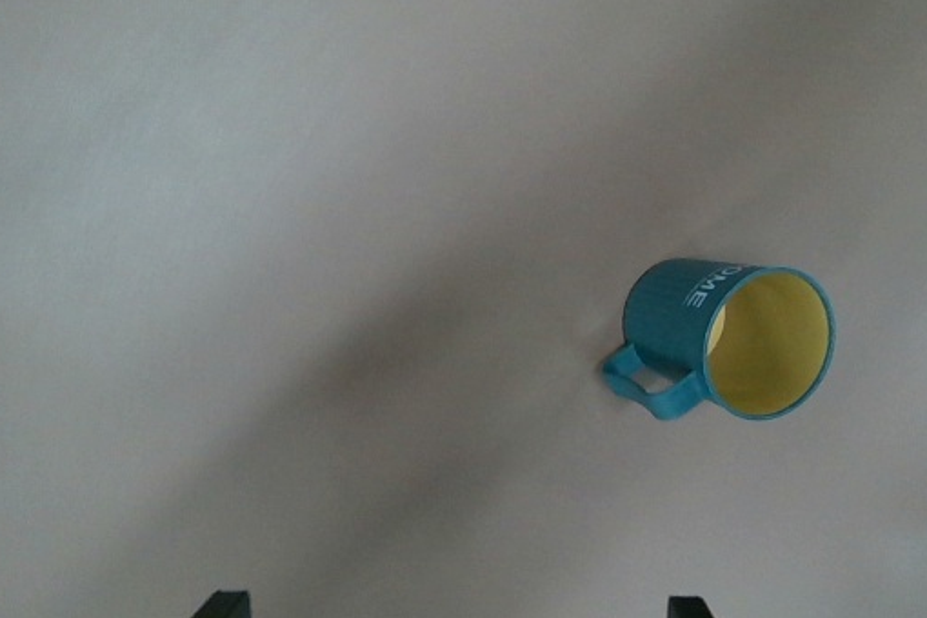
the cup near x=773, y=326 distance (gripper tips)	296 mm
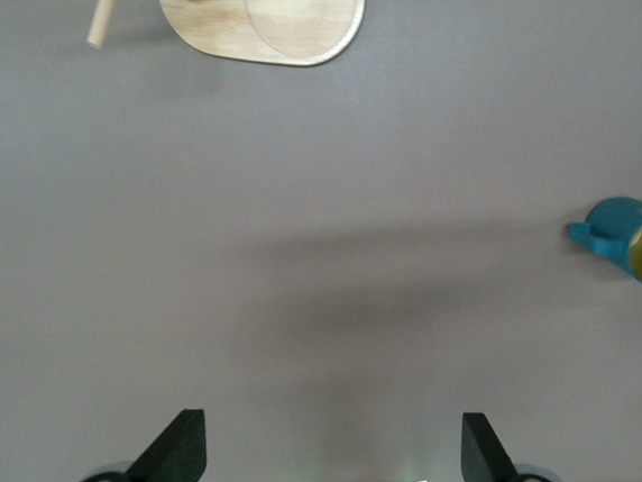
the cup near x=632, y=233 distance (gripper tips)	410 mm
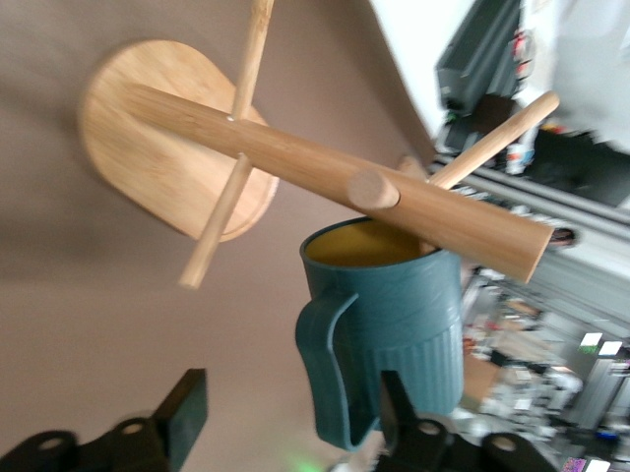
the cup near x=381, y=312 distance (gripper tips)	49 mm
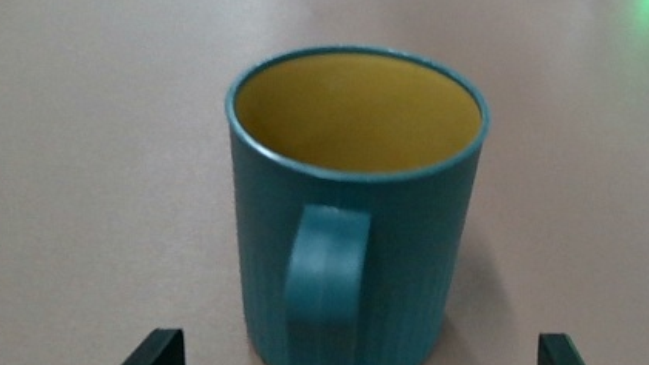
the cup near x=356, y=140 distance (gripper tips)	88 mm
